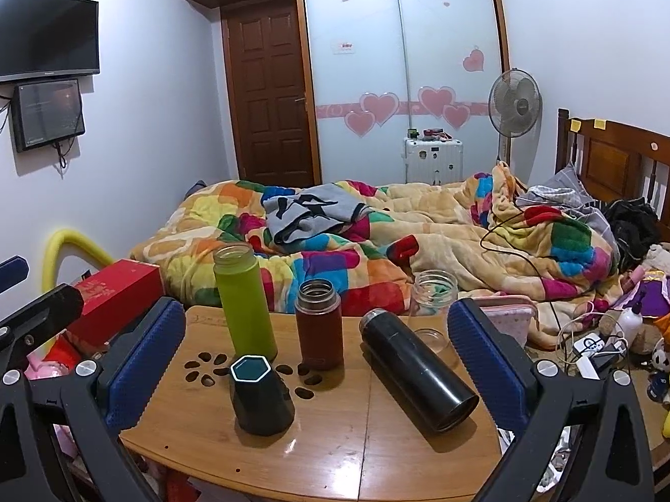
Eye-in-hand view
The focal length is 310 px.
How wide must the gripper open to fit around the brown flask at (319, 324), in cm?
Probably around 5.9 centimetres.
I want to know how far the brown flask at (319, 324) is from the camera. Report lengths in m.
It's roughly 0.380 metres from the lens.
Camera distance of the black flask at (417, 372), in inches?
That's 12.6 inches.
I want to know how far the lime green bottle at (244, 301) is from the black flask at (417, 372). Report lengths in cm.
Somewhere around 23.5 centimetres.
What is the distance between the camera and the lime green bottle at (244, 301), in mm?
About 390 millimetres.
